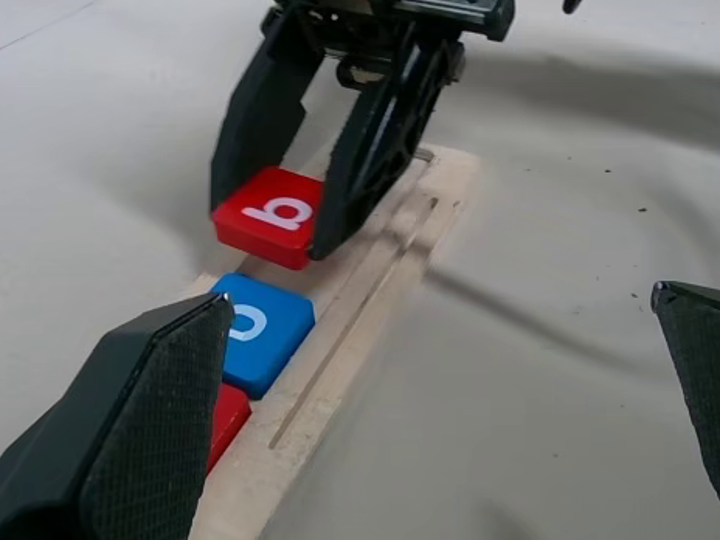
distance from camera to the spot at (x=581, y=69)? about 30.4 cm
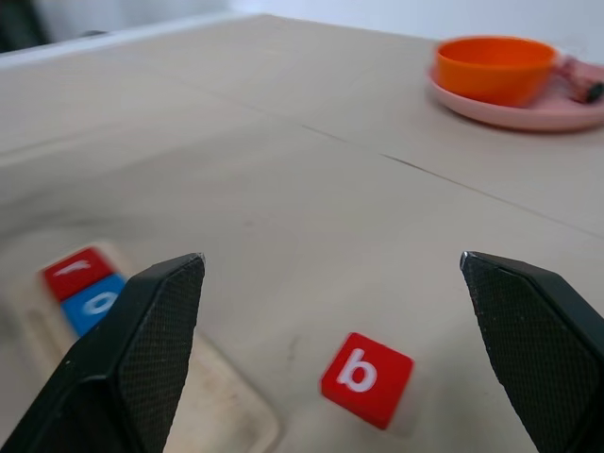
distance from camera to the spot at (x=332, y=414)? about 14.4 cm
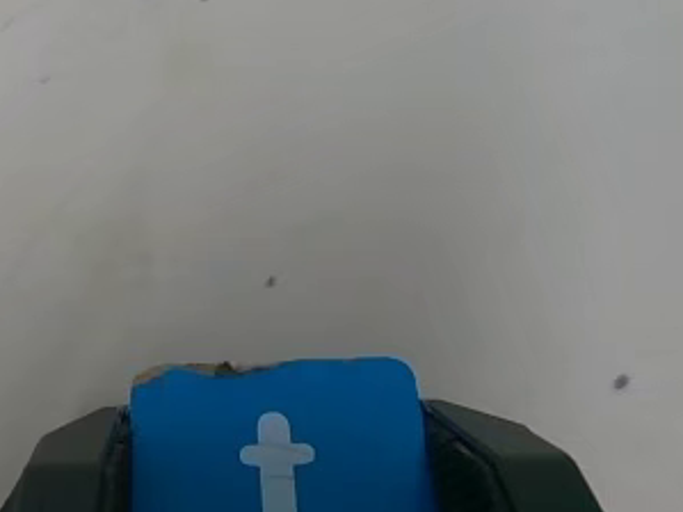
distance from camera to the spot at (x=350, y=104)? about 13.4 cm
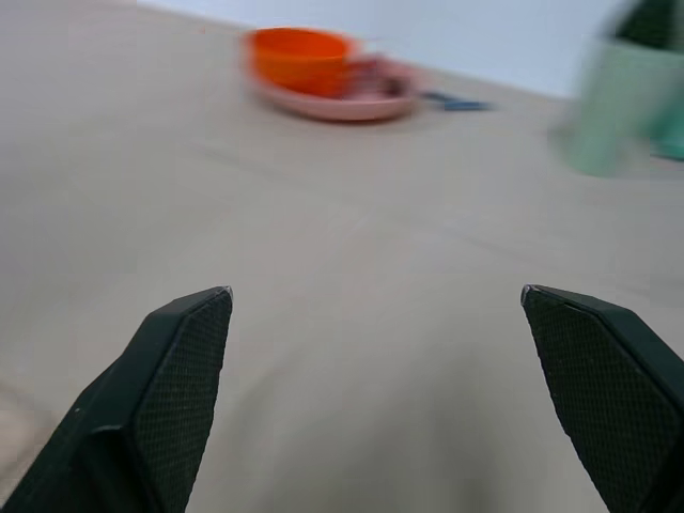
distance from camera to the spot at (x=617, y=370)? about 6.9 cm
